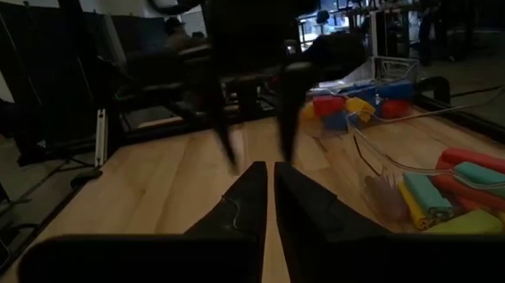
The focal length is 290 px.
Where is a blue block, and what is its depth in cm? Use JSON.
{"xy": [397, 90], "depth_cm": 60.9}
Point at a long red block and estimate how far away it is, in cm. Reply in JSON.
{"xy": [454, 154], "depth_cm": 35.2}
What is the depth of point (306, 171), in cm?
47.0
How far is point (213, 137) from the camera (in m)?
0.71
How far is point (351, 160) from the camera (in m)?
0.47
